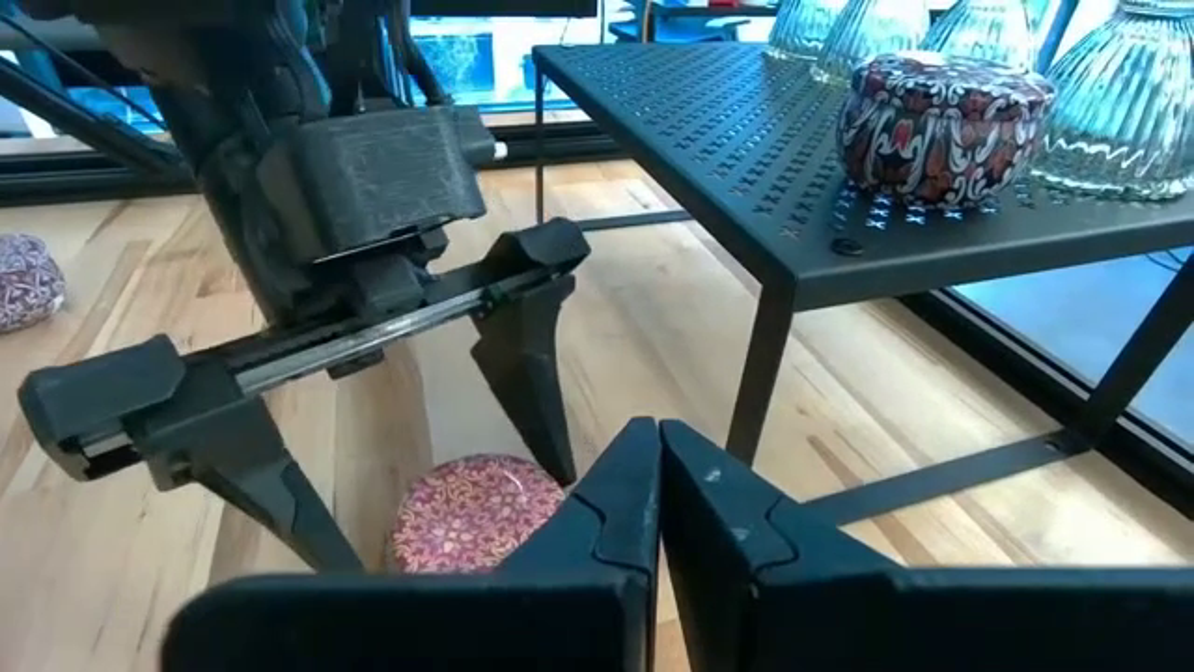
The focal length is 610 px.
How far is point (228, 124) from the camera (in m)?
0.19
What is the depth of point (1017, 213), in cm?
20.2
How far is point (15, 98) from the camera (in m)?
0.45
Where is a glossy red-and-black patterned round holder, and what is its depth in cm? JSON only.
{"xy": [943, 112], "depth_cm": 18.0}
